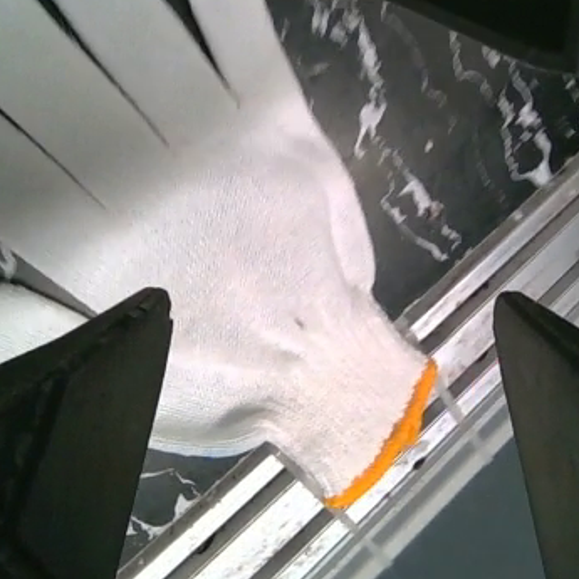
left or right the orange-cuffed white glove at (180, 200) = left
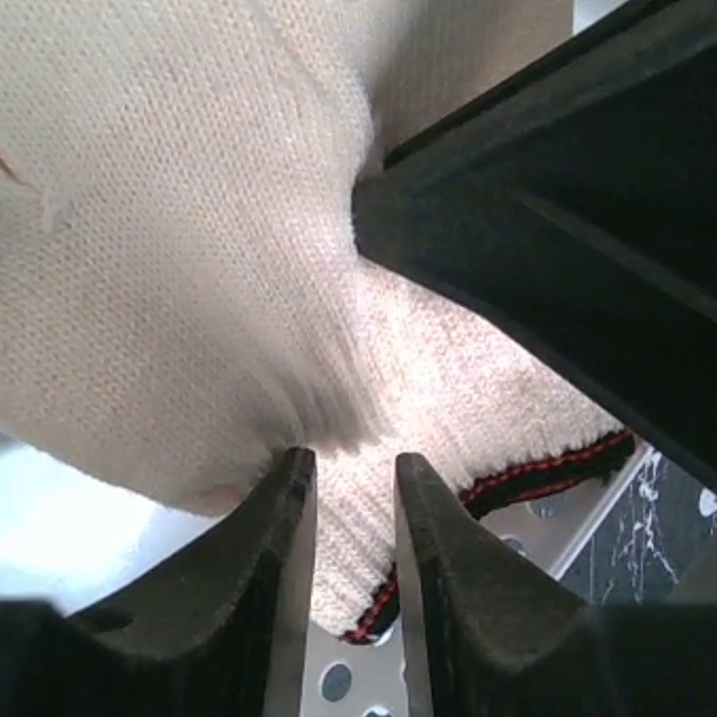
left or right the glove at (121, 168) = left
